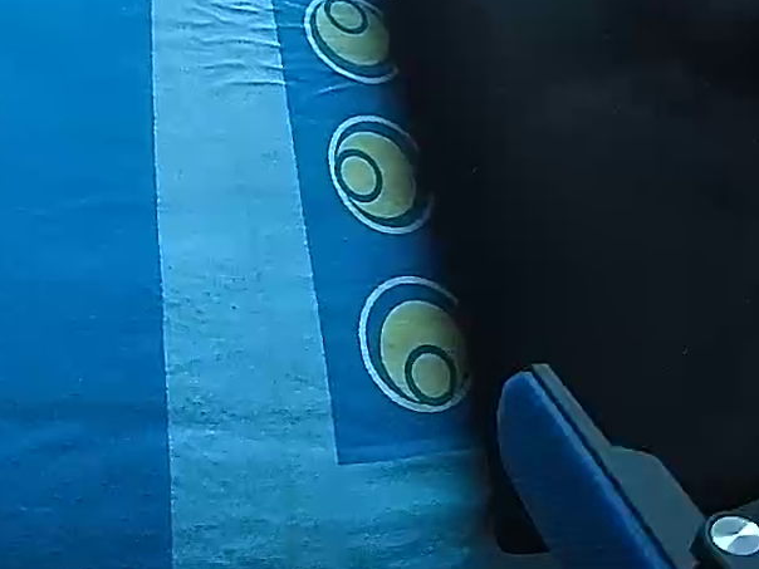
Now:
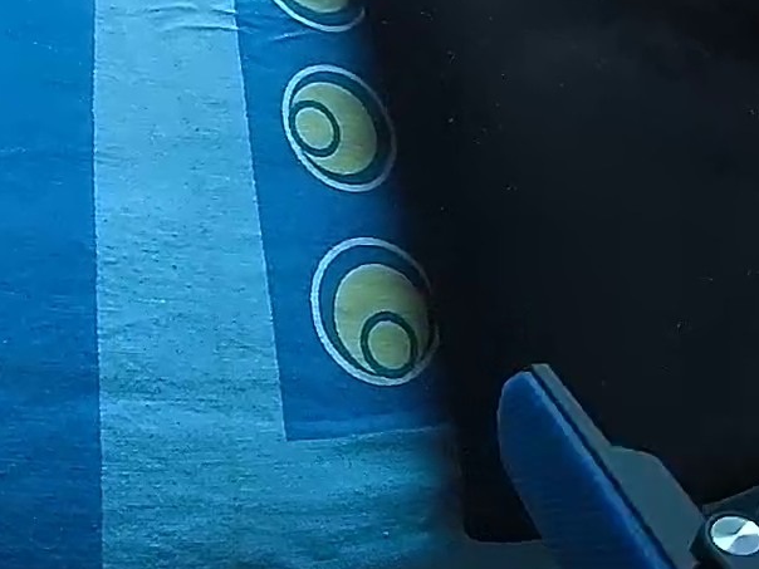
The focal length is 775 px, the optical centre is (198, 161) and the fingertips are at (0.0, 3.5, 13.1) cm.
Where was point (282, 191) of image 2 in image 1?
[329, 235]
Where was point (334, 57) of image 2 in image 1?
[375, 107]
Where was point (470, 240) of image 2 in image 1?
[503, 277]
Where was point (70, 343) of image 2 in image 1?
[140, 379]
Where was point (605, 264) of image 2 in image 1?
[629, 295]
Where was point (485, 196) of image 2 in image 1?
[516, 236]
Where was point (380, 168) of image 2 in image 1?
[419, 212]
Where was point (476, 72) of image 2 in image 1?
[506, 119]
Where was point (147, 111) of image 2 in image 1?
[203, 163]
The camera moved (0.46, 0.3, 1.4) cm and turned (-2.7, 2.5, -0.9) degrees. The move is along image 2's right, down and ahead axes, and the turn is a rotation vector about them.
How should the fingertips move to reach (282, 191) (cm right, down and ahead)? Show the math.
In image 1: (329, 235)
Lens distortion: too large to triangulate
Estimated depth ~ 17.2 cm
Right of the camera = (x - centre x) * depth / focal length = (282 - 198) * 17.2 / 775 = 1.9 cm
Down from the camera = (y - centre y) * depth / focal length = (191 - 161) * 17.2 / 775 = 0.7 cm
Offset = (right, down, depth) - fingertips = (1.9, 0.7, 17.2) - (0.0, 3.5, 13.1) = (1.9, -2.8, 4.1) cm
Between the fingers? no
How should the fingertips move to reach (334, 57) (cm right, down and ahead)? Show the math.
In image 1: (375, 107)
Lens distortion: too large to triangulate
Estimated depth ~ 19.9 cm
Right of the camera = (x - centre x) * depth / focal length = (334 - 198) * 19.9 / 775 = 3.5 cm
Down from the camera = (y - centre y) * depth / focal length = (57 - 161) * 19.9 / 775 = -2.7 cm
Offset = (right, down, depth) - fingertips = (3.5, -2.7, 19.9) - (0.0, 3.5, 13.1) = (3.5, -6.2, 6.8) cm
Between the fingers? no
